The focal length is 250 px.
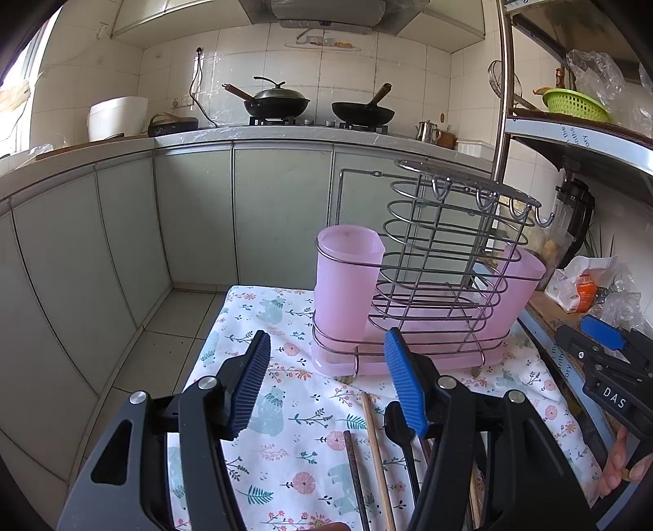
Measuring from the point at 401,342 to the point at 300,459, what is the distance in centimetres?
18.1

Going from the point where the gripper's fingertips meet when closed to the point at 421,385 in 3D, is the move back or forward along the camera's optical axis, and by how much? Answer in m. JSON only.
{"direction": "back", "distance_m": 0.056}

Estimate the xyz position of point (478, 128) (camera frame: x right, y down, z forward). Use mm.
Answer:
(809, -754, 1020)

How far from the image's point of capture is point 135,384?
64.1cm

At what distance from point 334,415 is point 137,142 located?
1.076m

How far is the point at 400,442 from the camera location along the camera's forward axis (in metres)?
0.200

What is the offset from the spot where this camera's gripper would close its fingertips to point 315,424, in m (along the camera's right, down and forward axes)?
(-0.012, 0.127, 0.096)

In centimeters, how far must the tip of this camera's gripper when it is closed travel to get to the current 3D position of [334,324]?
12.5

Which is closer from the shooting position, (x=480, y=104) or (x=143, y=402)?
(x=143, y=402)

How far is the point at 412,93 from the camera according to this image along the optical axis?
4.040ft

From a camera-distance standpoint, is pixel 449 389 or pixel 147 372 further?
pixel 147 372

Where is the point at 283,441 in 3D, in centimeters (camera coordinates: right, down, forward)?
(-4.4, 17.0, 20.4)

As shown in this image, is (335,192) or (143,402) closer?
(143,402)

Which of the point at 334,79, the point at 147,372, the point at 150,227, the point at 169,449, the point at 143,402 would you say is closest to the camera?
the point at 143,402

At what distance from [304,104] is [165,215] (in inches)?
33.13

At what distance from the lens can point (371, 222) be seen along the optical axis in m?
1.050

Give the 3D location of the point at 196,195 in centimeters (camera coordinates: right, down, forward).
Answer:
(-55.5, -31.3, 92.7)

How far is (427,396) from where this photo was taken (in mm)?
70

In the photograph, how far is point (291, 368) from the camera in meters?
0.284

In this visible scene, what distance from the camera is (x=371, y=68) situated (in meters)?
1.149

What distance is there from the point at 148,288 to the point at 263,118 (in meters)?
0.965

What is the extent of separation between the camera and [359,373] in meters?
0.264

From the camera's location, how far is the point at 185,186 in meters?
0.904

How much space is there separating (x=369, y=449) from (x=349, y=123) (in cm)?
125.6

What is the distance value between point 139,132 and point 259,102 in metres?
0.620

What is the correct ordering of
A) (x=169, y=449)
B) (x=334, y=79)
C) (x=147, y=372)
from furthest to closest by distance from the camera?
(x=334, y=79) > (x=147, y=372) > (x=169, y=449)

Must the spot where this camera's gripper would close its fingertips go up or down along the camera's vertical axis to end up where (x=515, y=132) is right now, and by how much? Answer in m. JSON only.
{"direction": "up", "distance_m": 0.362}
